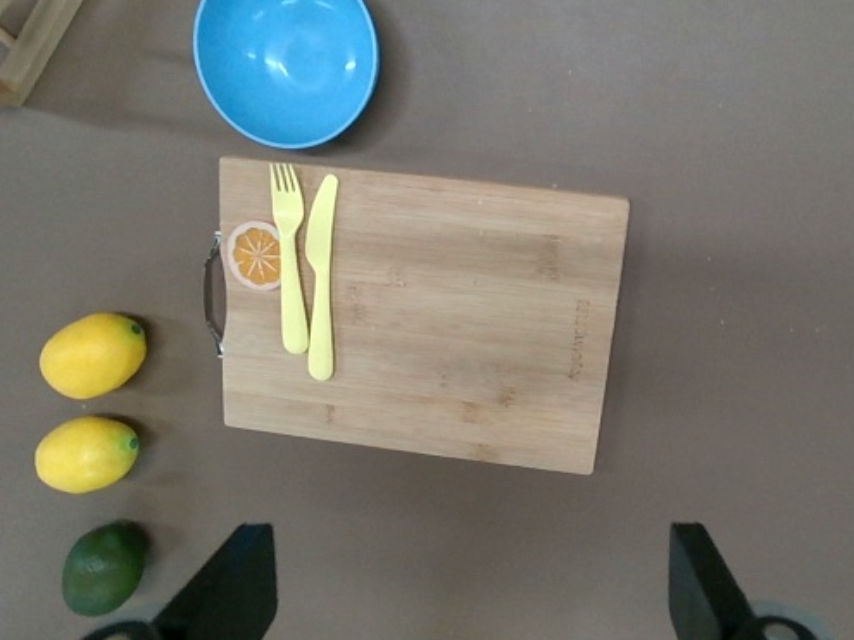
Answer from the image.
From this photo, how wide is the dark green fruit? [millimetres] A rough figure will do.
Close to 64 millimeters.
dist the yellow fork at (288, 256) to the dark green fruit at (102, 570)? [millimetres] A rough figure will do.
It comes to 335 millimeters.
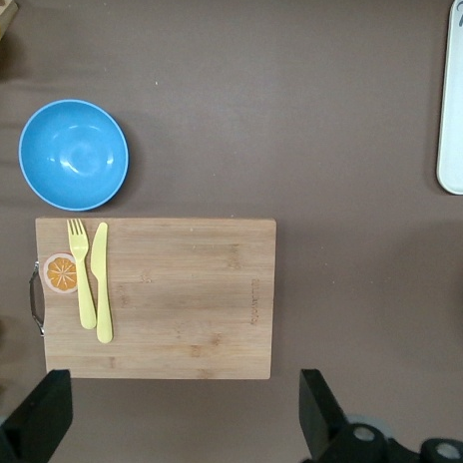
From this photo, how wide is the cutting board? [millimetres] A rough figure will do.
Close to 323 millimeters.
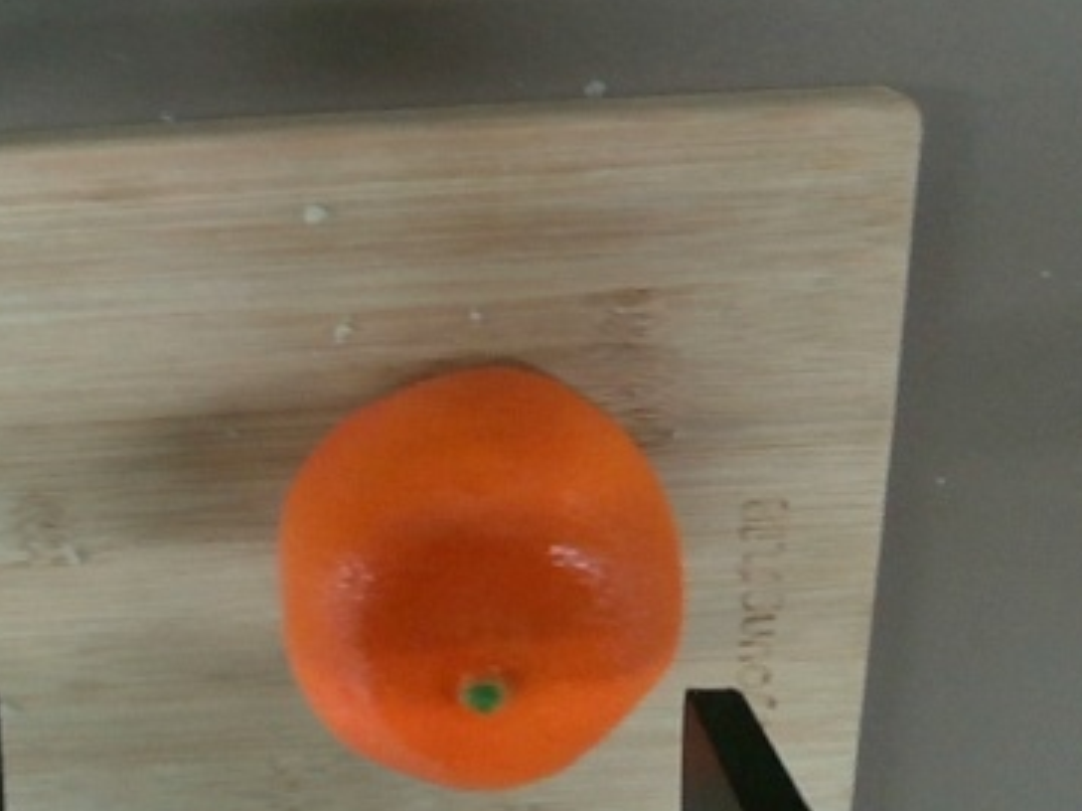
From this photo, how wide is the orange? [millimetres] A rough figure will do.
Close to 70 millimeters.
